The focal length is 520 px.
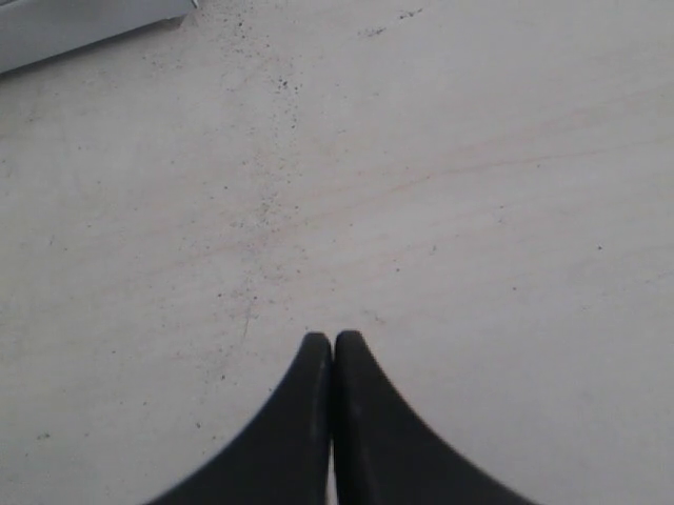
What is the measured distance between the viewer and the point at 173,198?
0.214m

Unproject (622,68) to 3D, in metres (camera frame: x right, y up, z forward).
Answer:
(0.107, 0.060, 0.194)

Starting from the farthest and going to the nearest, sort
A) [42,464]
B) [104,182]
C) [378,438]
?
[104,182]
[42,464]
[378,438]

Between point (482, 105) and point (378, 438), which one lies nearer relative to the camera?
point (378, 438)

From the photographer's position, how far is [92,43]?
0.246m

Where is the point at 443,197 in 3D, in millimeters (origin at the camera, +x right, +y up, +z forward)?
(40, 13, 193)

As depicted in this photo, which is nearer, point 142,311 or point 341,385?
point 341,385

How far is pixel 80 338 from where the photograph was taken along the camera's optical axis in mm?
204

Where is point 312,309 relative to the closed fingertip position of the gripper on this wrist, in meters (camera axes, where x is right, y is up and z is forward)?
(-0.008, 0.003, 0.070)

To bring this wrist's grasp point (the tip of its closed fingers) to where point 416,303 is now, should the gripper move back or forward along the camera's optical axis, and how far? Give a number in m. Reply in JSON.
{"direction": "forward", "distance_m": 0.063}

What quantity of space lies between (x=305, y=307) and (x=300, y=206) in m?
0.040

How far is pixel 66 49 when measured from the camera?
0.238 meters

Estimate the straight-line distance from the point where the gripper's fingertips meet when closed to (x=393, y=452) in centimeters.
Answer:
5.0

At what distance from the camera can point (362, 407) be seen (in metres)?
0.084

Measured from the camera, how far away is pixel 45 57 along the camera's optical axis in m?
0.239

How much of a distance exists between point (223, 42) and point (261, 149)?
5.8 cm

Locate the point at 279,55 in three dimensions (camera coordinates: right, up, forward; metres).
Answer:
(-0.024, 0.076, 0.225)

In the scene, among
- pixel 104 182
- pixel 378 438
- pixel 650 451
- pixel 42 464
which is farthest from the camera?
pixel 104 182

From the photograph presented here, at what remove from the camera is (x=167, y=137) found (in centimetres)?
22.3

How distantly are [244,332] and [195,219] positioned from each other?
0.051 m

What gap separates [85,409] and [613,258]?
0.196 metres

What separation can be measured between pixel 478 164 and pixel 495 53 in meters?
0.048

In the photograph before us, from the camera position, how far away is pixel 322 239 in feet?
0.646

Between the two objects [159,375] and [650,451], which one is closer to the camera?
[650,451]

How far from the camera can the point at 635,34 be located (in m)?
0.197

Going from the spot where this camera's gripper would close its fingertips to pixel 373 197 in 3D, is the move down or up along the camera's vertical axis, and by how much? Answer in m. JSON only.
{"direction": "up", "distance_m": 0.045}

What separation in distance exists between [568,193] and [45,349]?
0.674ft
